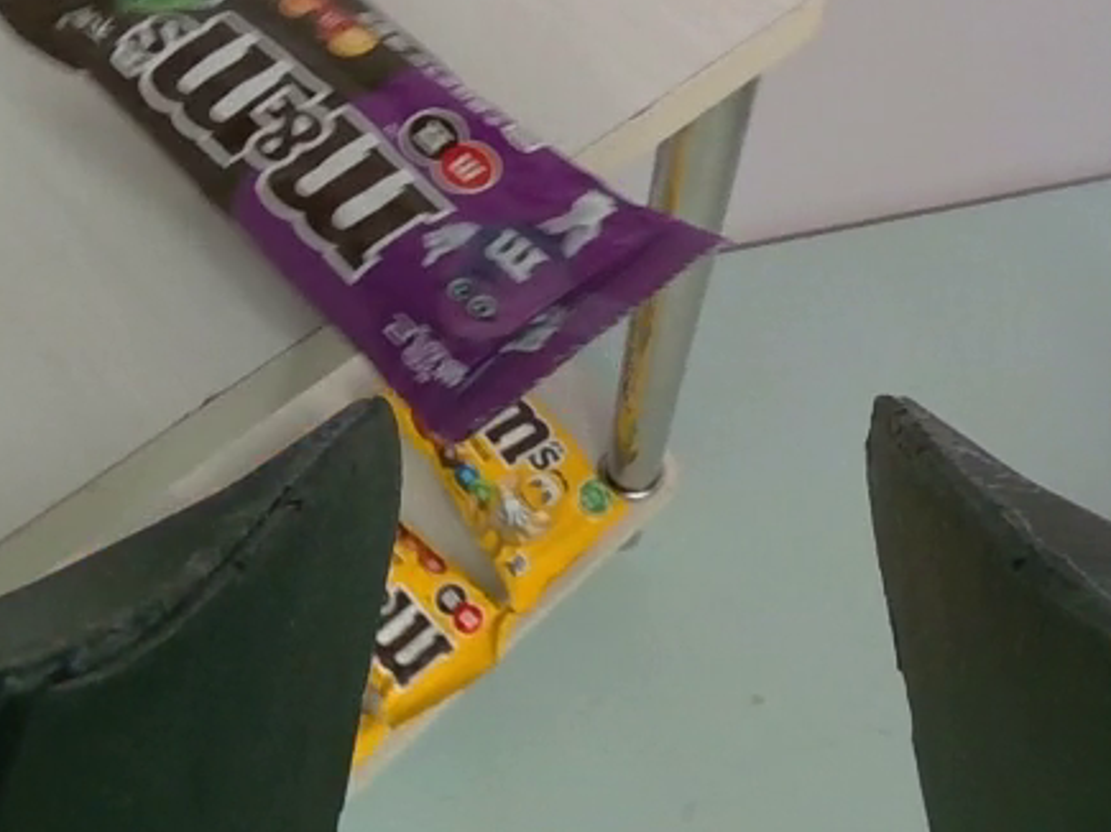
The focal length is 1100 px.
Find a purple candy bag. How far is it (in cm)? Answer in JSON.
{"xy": [468, 253], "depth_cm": 19.3}
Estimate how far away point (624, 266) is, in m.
0.198
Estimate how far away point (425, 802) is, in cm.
47.0
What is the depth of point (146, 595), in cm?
8.2
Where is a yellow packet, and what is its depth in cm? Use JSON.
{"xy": [537, 504], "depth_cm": 45.6}
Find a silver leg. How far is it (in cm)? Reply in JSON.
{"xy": [695, 159], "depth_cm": 31.3}
